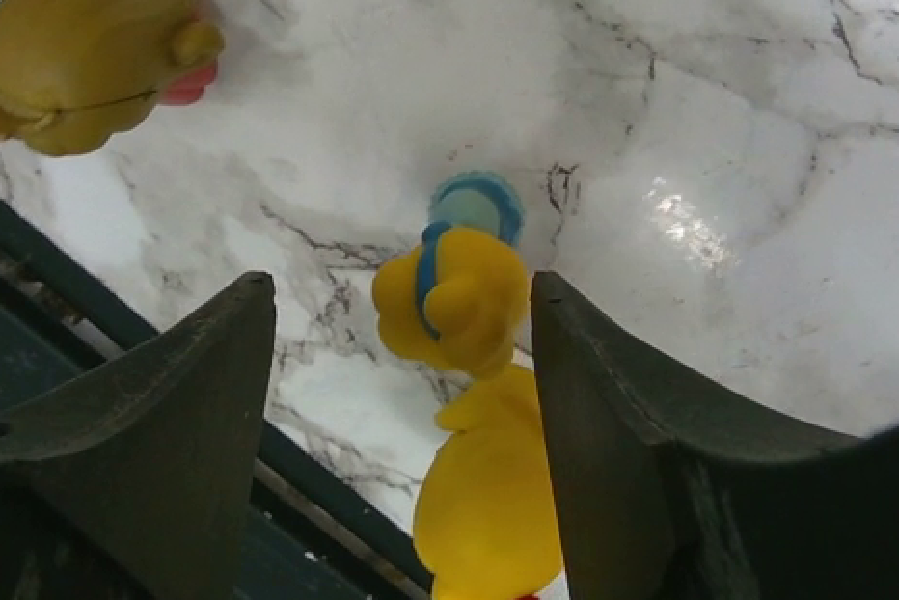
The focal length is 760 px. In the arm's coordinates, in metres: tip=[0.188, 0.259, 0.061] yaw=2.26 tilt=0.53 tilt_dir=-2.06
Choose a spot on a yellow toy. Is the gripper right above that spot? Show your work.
Yellow toy: at (85, 49)
Spot straight below the gripper: (407, 276)
Gap right in the image ≈ -0.063 m
Gap up in the image ≈ 0.046 m
Image right, in the arm's axes = (cos(yaw), sin(yaw)) = (cos(2.26), sin(2.26)) = (-0.636, 0.772)
Image up, in the arm's axes = (-sin(yaw), cos(yaw)) = (-0.772, -0.636)
Move = gap right × image right + gap up × image up = -0.063 × (-0.636, 0.772) + 0.046 × (-0.772, -0.636) = (0.005, -0.078) m
Target = tip + move = (0.188, 0.259) + (0.005, -0.078) = (0.193, 0.181) m
Distance to move = √(0.005² + (-0.078)²) = 0.078 m
Lined up (within 0.02 m)? 0.078 ≥ 0.02, so no
